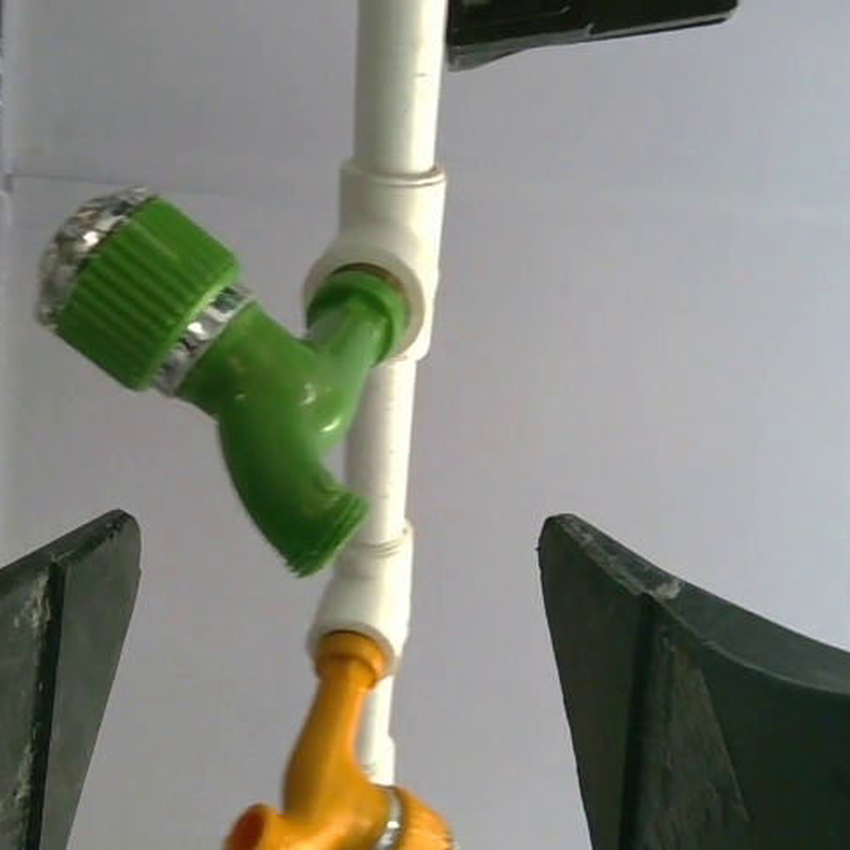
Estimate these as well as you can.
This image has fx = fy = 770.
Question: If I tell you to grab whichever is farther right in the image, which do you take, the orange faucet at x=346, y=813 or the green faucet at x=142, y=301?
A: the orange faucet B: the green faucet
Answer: A

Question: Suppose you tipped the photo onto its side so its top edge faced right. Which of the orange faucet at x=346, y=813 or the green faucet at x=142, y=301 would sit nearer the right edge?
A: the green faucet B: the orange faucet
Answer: A

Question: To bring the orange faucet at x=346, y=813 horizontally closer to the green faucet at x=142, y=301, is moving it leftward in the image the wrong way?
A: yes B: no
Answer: B

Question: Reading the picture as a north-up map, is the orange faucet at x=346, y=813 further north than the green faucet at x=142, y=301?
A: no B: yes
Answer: A

